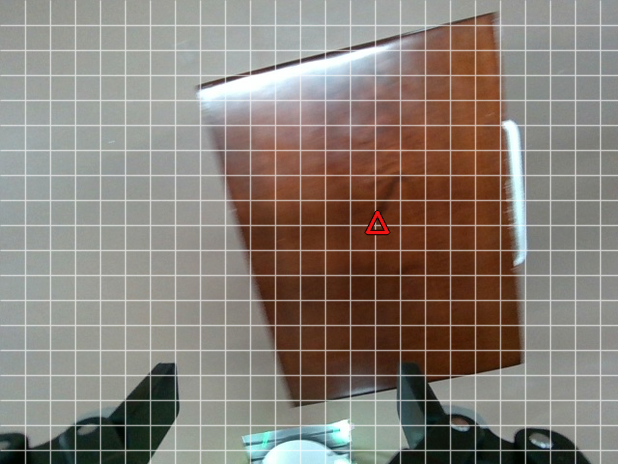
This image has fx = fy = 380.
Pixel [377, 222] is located 215 millimeters from the end effector's fingertips.
